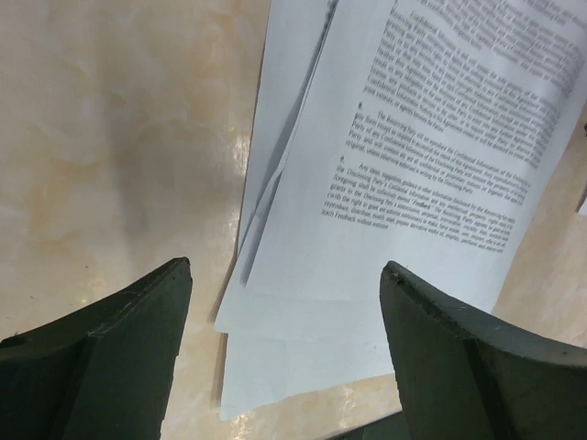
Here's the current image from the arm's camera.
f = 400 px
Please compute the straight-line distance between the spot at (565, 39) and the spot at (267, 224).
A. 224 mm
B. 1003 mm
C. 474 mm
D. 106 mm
A
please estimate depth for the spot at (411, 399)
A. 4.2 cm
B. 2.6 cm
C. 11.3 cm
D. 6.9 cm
C
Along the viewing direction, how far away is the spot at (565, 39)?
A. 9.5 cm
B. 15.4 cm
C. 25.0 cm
C
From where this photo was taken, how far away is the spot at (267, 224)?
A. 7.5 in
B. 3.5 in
A
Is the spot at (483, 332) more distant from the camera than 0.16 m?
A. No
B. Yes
A
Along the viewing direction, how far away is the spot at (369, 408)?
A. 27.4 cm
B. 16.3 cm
A
